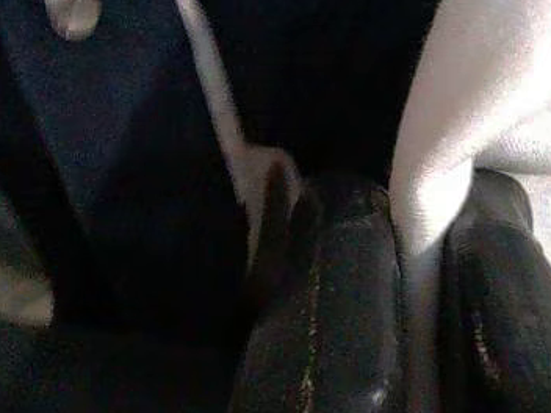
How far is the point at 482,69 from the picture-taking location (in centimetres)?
6.3

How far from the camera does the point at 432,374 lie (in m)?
0.07

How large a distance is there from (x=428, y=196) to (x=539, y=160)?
1.8 cm

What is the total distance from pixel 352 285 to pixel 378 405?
0.01 metres

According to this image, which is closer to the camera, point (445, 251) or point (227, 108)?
point (445, 251)

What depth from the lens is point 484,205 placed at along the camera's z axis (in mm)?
71

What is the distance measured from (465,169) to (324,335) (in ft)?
0.09

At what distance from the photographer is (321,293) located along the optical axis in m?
0.06

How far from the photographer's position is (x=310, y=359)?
5.9 cm

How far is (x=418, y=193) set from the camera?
71 mm

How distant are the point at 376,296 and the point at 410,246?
1.1 cm

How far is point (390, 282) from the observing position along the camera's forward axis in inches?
2.60

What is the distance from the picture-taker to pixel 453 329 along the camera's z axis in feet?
0.22

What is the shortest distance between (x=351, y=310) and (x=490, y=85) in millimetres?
27

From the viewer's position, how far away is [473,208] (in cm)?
7.1

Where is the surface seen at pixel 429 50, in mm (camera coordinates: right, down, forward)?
(17, -17, 69)

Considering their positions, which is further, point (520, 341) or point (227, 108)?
point (227, 108)

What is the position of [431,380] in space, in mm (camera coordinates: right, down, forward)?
(18, 20, 73)

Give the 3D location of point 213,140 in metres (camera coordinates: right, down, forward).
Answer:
(-0.014, -0.016, 0.152)

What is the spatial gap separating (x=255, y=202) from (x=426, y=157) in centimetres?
9.1
